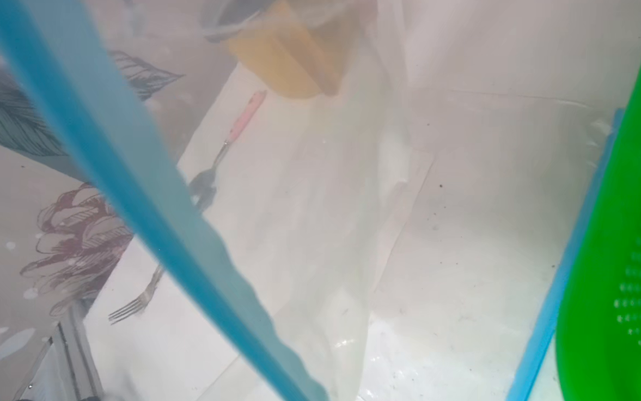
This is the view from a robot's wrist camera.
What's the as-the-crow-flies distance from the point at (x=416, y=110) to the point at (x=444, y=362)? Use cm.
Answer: 22.4 centimeters
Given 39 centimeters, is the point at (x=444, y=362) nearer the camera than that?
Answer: yep
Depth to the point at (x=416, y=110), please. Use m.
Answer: 0.366 meters
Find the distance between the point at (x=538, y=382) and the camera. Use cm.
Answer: 21.7 centimeters
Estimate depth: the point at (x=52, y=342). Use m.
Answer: 0.598 meters
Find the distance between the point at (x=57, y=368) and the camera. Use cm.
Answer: 56.0 centimeters
